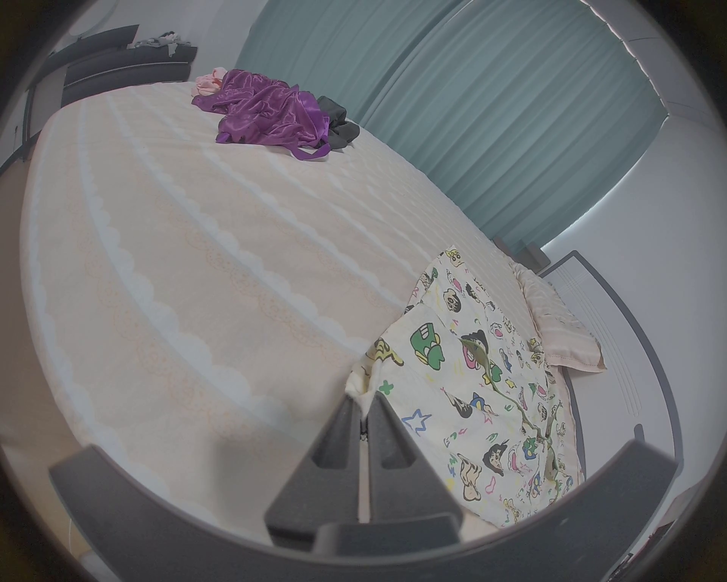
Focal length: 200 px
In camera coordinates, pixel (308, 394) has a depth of 115 millimetres.
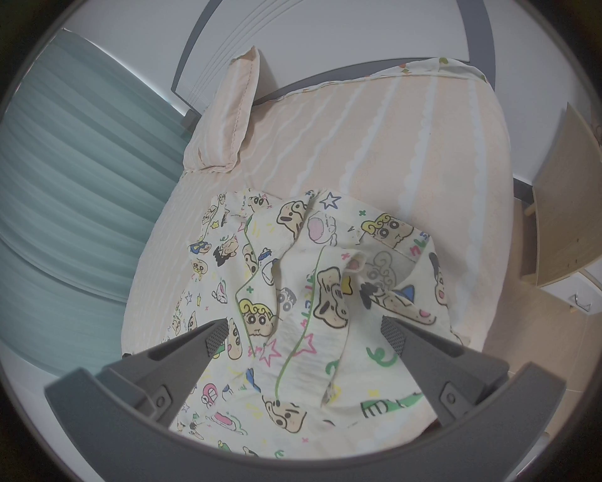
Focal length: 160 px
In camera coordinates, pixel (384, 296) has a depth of 102 millimetres.
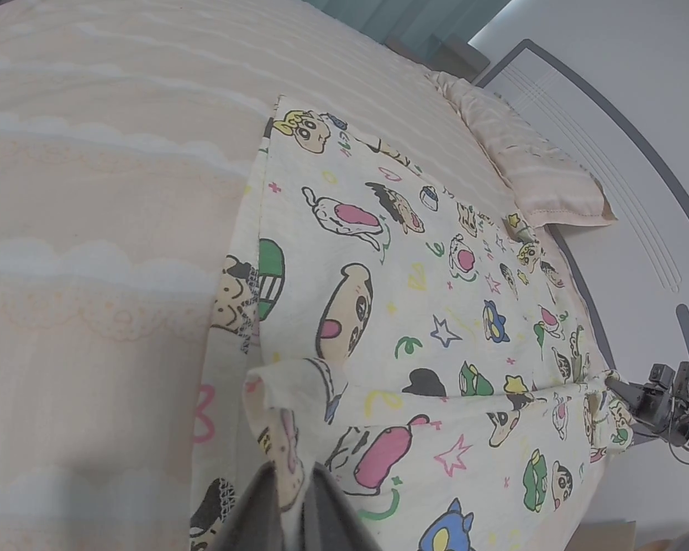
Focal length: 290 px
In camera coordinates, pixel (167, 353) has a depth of 81 millimetres.
